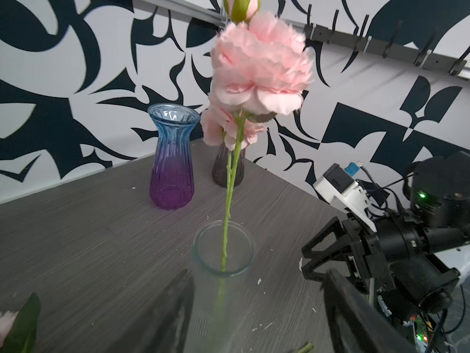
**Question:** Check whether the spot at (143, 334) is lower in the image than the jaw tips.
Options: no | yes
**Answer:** yes

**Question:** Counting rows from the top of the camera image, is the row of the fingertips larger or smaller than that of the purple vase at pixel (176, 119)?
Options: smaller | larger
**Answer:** larger

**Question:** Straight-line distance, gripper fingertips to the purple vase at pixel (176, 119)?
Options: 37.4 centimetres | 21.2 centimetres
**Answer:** 37.4 centimetres

